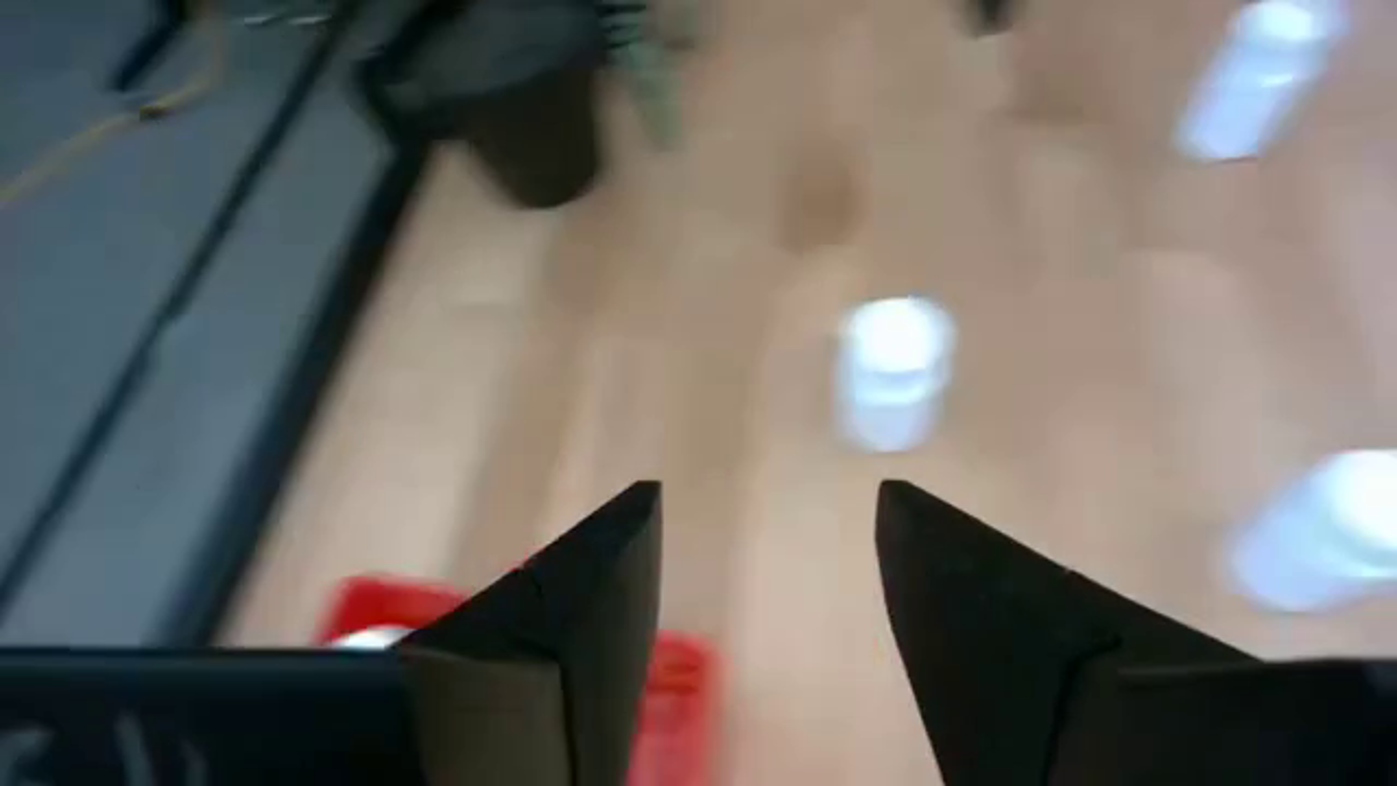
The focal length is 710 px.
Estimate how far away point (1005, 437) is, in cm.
32.0
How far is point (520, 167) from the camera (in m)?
0.397
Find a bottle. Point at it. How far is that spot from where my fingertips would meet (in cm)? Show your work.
Where the fingertips would meet: at (770, 524), depth ≈ 11.0 cm
Bottle: at (1269, 64), depth ≈ 33.6 cm
Ahead = object depth - fingertip depth = 33.6 - 11.0 = 22.6 cm
Right of the fingertips ≈ 26.1 cm
Down from the fingertips ≈ -18.1 cm
Straight-line distance = √(ahead² + right² + down²) = √(22.6² + 26.1² + (-18.1)²) = 39.0 cm
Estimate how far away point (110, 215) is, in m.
1.856
